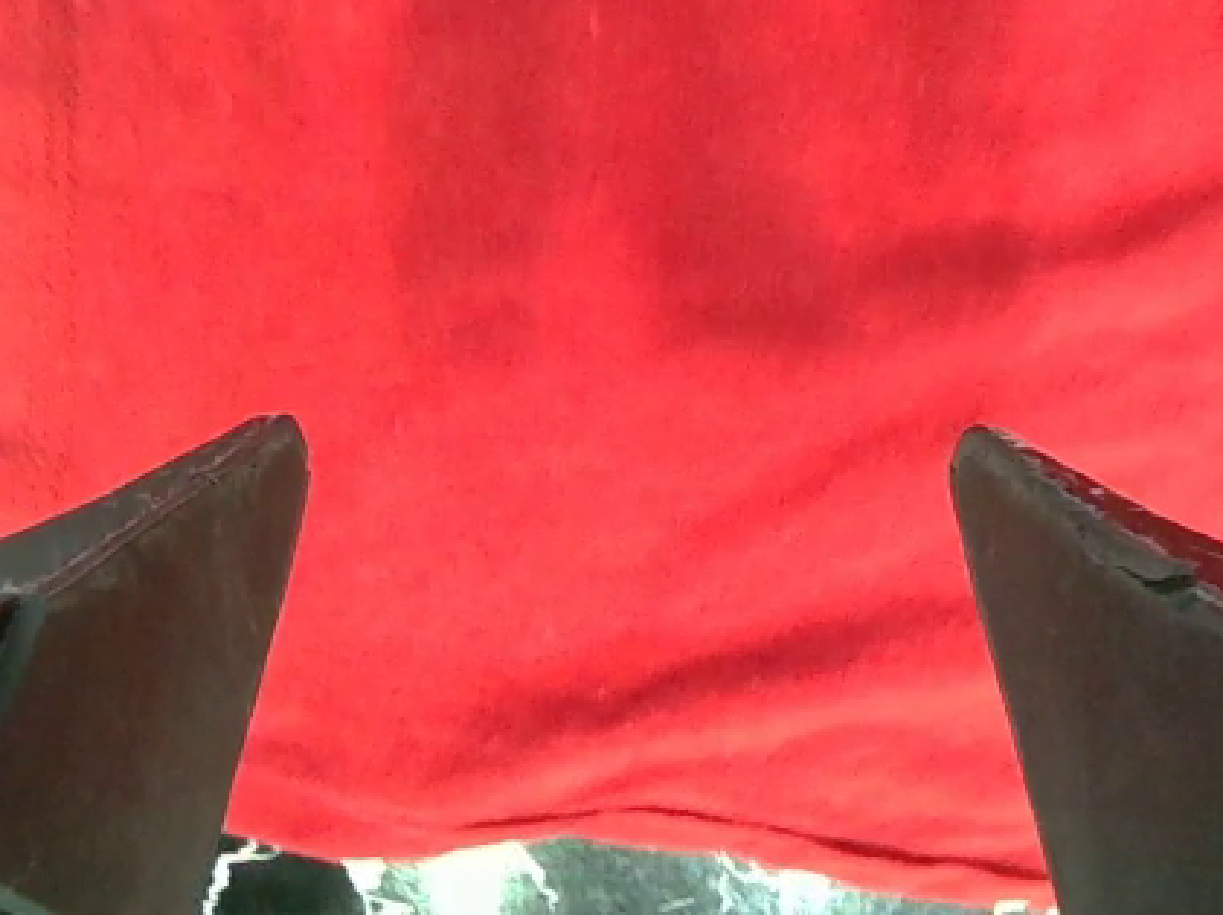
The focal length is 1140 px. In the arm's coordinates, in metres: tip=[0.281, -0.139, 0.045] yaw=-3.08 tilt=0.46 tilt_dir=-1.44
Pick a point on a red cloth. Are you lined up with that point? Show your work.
Red cloth: at (643, 65)
Spot straight below the gripper: (639, 342)
Error right in the image ≈ 0.000 m
Error up in the image ≈ 0.044 m
Image right, in the arm's axes = (cos(yaw), sin(yaw)) = (cos(-3.08), sin(-3.08)) = (-0.998, -0.062)
Image up, in the arm's axes = (-sin(yaw), cos(yaw)) = (0.062, -0.998)
Move = error right × image right + error up × image up = 0.000 × (-0.998, -0.062) + 0.044 × (0.062, -0.998) = (0.003, -0.044) m
New position = tip + move = (0.281, -0.139) + (0.003, -0.044) = (0.284, -0.183) m
Distance to move = √(0.003² + (-0.044)²) = 0.044 m
Lined up (within 0.02 m)? 0.044 ≥ 0.02, so no
